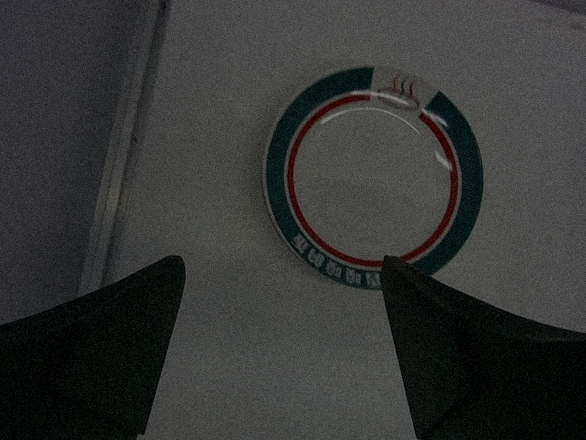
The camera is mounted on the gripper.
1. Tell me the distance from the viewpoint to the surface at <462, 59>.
362 millimetres
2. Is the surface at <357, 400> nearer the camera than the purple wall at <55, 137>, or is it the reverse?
The purple wall at <55, 137>
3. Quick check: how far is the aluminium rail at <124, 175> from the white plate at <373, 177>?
228 millimetres
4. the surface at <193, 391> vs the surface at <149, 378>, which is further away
The surface at <193, 391>
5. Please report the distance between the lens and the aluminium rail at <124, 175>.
324 millimetres
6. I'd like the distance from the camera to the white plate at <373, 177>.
332 millimetres
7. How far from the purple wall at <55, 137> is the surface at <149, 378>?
254 millimetres
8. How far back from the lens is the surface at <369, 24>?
350 millimetres
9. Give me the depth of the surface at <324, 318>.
330 millimetres
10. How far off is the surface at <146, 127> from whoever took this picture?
318 millimetres
